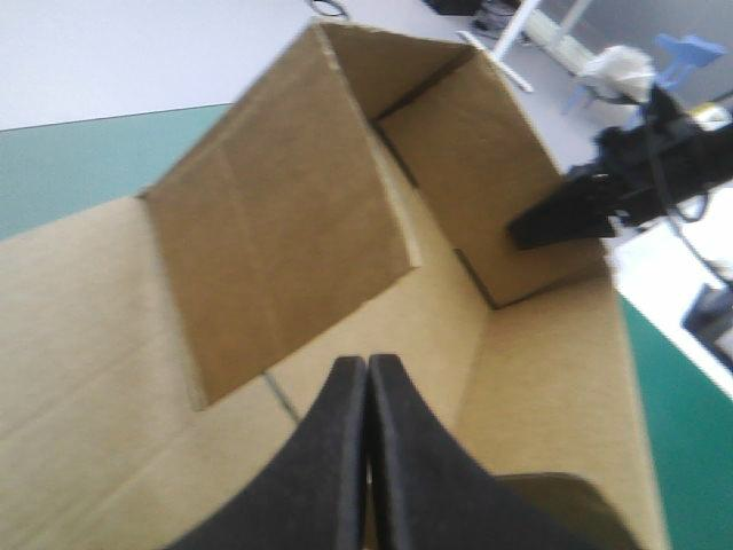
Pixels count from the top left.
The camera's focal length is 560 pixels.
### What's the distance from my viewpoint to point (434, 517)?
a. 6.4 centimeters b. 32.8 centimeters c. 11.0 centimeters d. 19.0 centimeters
a

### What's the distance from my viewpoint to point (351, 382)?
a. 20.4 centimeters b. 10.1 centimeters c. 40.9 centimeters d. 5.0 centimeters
b

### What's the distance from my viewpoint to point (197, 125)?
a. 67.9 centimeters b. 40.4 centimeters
a

